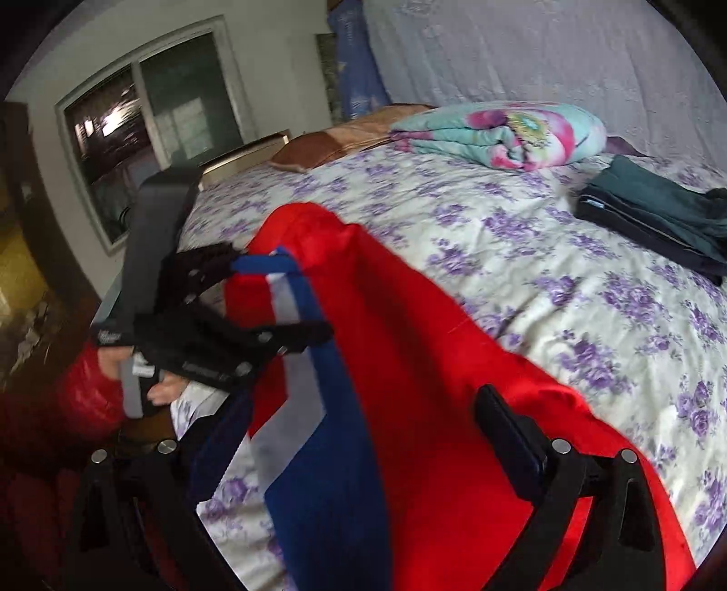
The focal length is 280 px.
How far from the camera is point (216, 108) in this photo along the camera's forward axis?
3.939 ft

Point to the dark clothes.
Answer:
[659,218]

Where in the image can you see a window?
[150, 113]

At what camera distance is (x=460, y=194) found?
0.33 m

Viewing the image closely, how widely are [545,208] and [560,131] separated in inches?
9.61

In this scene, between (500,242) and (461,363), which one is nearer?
(461,363)

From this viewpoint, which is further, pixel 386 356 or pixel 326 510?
pixel 386 356

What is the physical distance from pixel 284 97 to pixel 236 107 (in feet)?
1.00

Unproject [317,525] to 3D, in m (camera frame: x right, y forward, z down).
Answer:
(-0.022, 0.099, 0.098)

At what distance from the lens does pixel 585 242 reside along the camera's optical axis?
9.14 inches

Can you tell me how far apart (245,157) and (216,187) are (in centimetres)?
74.9

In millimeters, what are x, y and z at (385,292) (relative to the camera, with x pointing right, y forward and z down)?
(13, 185, -11)

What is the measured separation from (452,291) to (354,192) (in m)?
0.29

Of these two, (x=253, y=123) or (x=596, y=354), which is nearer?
(x=596, y=354)

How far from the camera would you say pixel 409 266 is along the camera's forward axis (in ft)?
0.62

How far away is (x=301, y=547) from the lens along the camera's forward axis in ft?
0.30

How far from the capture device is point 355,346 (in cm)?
17.7

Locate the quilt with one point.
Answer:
(500, 132)

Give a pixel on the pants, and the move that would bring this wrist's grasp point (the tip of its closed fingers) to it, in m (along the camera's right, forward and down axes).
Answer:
(408, 363), offset (0.023, 0.026, -0.006)

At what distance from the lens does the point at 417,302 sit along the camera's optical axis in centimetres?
16.5

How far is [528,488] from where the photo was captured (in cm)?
6.1
